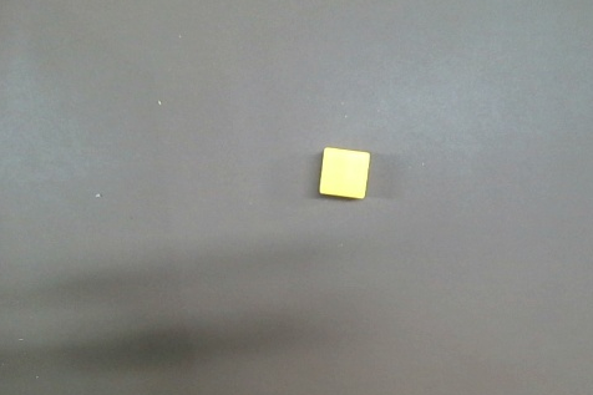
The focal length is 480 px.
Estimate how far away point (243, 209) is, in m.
0.586
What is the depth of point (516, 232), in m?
0.584
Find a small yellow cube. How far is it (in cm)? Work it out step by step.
Pixel: (344, 168)
Opposite edges: (342, 196), (347, 149)
Span in pixels = √((347 − 342)² + (196 − 149)²) = 47 px
Actual span ≈ 5.2 cm
Depth = focal length × actual span ÷ span in pixels = 480 × 5.2 ÷ 47 = 53.1 cm
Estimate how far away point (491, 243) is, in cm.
58.7
